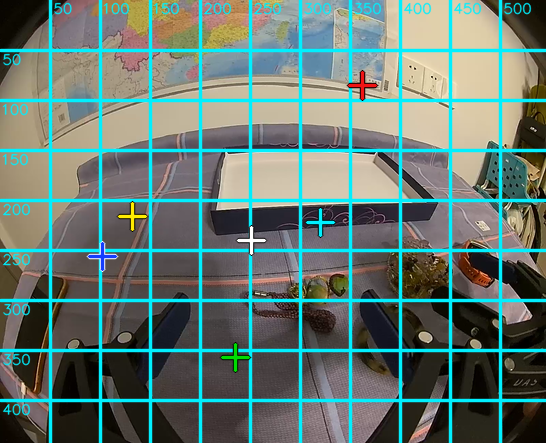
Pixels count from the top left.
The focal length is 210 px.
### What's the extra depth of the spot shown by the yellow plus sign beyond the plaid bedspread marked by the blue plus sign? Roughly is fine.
5 cm.

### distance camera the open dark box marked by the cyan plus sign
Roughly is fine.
22 cm.

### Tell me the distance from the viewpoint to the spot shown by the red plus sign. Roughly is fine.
35 cm.

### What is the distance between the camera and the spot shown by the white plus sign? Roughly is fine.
21 cm.

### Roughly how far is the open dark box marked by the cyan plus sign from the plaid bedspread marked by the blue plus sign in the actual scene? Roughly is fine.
26 cm.

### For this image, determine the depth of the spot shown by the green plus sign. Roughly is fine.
13 cm.

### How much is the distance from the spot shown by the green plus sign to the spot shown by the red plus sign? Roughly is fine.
53 cm.

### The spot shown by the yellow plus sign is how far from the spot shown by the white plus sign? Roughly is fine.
17 cm.

